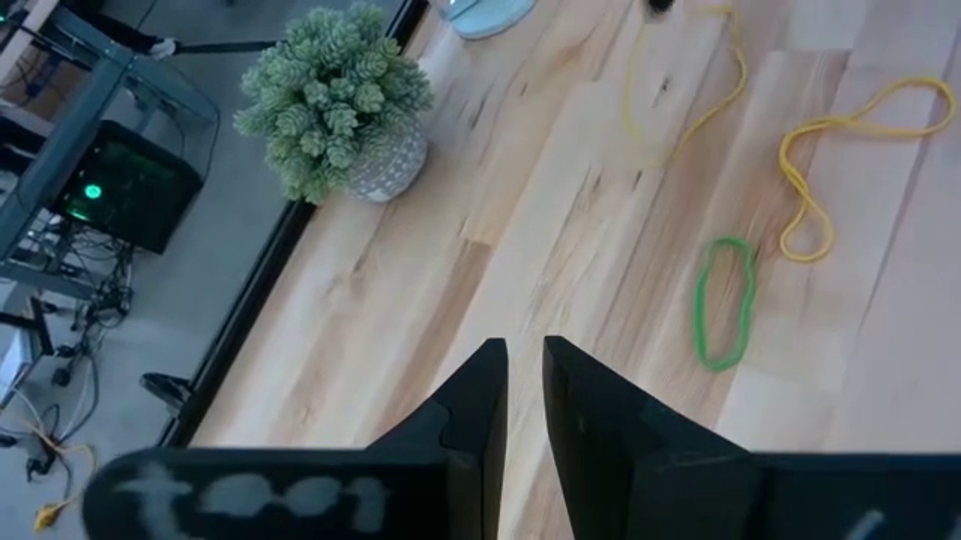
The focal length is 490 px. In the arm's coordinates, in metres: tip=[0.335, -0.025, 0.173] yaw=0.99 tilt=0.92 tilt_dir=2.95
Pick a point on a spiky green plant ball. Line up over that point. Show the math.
Spiky green plant ball: at (335, 89)
Where the gripper would land: (660, 456)
Offset right in the picture ~ -0.164 m
Offset up in the picture ~ 0.241 m
Picture right, in the arm's axes = (cos(yaw), sin(yaw)) = (cos(0.99), sin(0.99)) = (0.549, 0.836)
Picture up, in the arm's axes = (-sin(yaw), cos(yaw)) = (-0.836, 0.549)
Move = offset right * picture right + offset up * picture up = -0.164 * (0.549, 0.836) + 0.241 * (-0.836, 0.549) = (-0.292, -0.005) m
New position = tip + move = (0.335, -0.025) + (-0.292, -0.005) = (0.043, -0.030) m
Distance to move = sqrt((-0.292)**2 + (-0.005)**2) = 0.292 m
Lined up before moving (within 0.02 m)? 0.292 >= 0.02, so no
